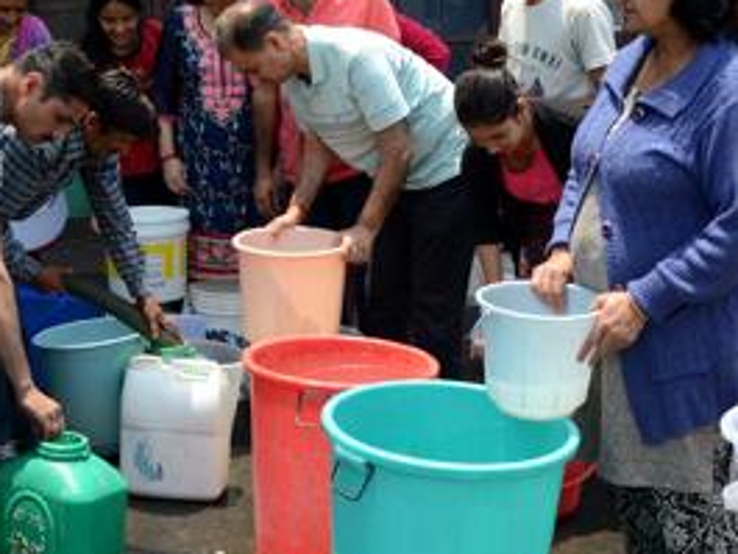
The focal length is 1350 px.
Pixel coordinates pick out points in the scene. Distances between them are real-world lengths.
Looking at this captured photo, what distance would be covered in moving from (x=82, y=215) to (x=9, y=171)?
101 inches

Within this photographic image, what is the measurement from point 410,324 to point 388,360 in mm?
770

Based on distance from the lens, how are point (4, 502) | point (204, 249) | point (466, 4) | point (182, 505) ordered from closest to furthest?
point (4, 502), point (182, 505), point (204, 249), point (466, 4)

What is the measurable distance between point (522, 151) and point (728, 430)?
1745 mm

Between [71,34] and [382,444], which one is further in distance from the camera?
[71,34]

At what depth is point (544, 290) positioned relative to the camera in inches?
125

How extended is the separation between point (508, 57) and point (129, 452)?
2.01 metres

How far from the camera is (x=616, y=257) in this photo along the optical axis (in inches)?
121

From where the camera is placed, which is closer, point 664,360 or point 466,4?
point 664,360

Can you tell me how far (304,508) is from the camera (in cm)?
365

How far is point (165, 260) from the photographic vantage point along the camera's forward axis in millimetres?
5192

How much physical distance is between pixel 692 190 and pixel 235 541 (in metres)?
1.89

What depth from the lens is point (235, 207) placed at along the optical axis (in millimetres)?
5250

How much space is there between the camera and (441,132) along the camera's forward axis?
14.6 ft

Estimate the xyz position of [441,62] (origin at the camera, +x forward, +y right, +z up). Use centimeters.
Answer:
(553, 30, 88)

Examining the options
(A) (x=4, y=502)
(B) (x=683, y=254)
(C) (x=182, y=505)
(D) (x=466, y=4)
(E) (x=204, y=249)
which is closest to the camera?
(B) (x=683, y=254)

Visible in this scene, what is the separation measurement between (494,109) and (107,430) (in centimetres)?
174

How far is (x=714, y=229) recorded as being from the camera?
2.88 meters

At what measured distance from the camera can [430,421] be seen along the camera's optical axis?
3261 mm

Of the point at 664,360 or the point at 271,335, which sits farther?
the point at 271,335

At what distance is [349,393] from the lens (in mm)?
3124

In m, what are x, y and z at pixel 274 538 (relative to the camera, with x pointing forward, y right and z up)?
(3.76, -0.26, -0.73)

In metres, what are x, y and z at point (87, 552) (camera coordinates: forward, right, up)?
(3.52, -0.74, -0.72)
